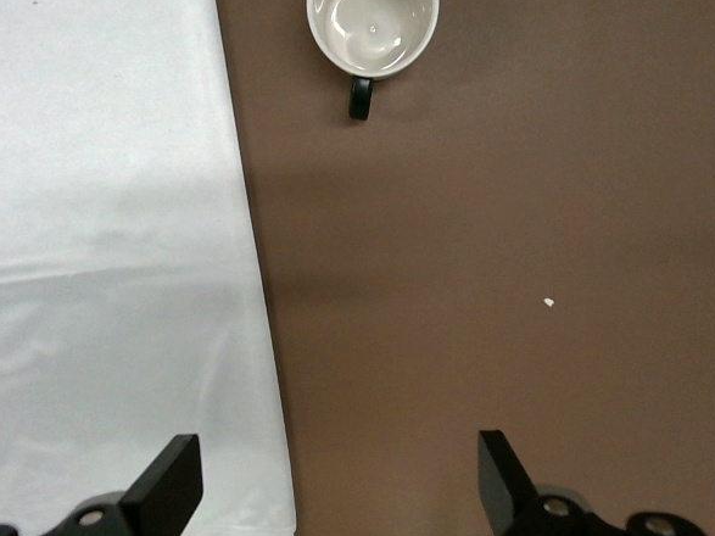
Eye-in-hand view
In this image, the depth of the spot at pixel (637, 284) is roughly 48.3 cm.
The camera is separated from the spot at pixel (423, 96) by 43.7 cm.
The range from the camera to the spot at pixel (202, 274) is 49.4 cm.
